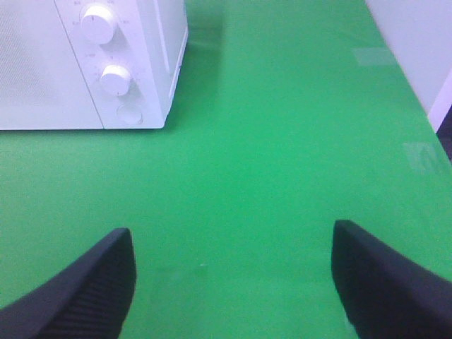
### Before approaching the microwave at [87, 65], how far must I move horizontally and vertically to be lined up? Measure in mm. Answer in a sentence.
Jog 169 millimeters to the left and 19 millimeters up.

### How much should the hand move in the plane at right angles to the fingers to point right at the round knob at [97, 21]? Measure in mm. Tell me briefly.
Approximately 135 millimeters to the left and 71 millimeters up.

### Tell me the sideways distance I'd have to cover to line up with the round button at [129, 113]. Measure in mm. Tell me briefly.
131 millimeters to the left, more or less.

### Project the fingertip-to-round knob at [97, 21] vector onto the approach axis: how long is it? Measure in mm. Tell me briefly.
Estimated 322 millimeters.

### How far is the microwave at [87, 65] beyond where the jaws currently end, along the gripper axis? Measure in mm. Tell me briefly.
Around 365 millimeters forward.

